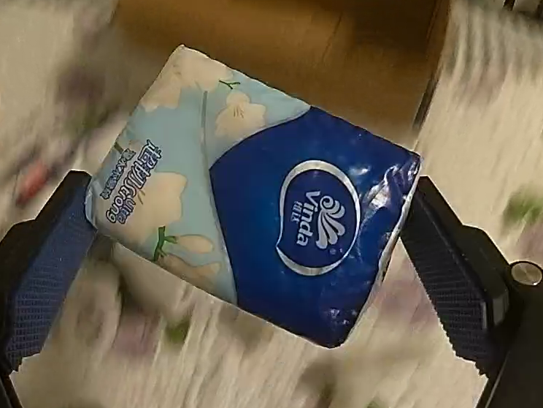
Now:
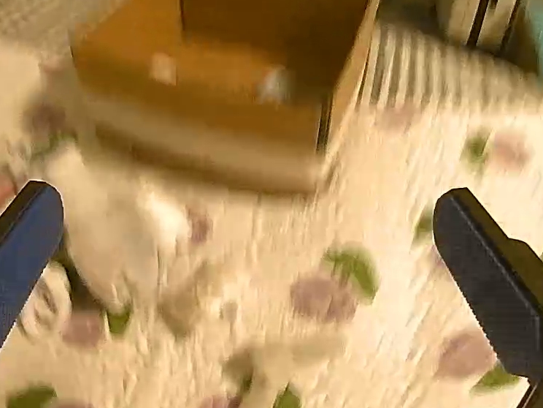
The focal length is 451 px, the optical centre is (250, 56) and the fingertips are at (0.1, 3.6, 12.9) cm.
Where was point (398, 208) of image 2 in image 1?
[485, 193]
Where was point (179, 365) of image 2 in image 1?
[247, 380]
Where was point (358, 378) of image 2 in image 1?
[446, 388]
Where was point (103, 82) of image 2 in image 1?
[149, 42]
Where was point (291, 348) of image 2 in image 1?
[375, 358]
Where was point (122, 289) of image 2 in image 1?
[182, 292]
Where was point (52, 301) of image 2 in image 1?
[98, 310]
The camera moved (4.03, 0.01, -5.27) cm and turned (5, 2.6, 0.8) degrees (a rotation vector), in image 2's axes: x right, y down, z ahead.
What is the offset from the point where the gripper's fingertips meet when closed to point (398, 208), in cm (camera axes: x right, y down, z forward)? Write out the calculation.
Same point in image 1: (485, 193)
Lens distortion: too large to triangulate
Depth by eye ≈ 34.2 cm
Right of the camera ≈ 12.2 cm
Down from the camera ≈ 12.5 cm
From the fingertips = (right, down, depth) - fingertips = (12.2, 12.5, 34.2) - (0.1, 3.6, 12.9) = (12.1, 8.9, 21.3) cm
Is that point where the fingertips would close? no
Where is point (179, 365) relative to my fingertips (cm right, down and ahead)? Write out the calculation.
Same point in image 1: (247, 380)
Lens distortion: noticeable, but triangulation still works here
Corrected for the turn = (247, 380) rotated by (-5, -2.6, -0.8) degrees = (231, 444)
Parallax in y = 444 - 365 = 79 px
Pixels from centre = 444 - 56 = 388 px
Depth = (focal length · move down - pixels from centre · move ahead) / parallax = (451 · 0.01 - 388 · (-5.27)) / 79 = (4.51 - (-2044.76)) / 79 = 2049.27 / 79 = 25.9 cm
Right of the camera ≈ -5.0 cm
Down from the camera ≈ 21.6 cm
From the fingertips = (right, down, depth) - fingertips = (-5.0, 21.6, 25.9) - (0.1, 3.6, 12.9) = (-5.1, 18.0, 13.0) cm
Is that point where the fingertips would close? no
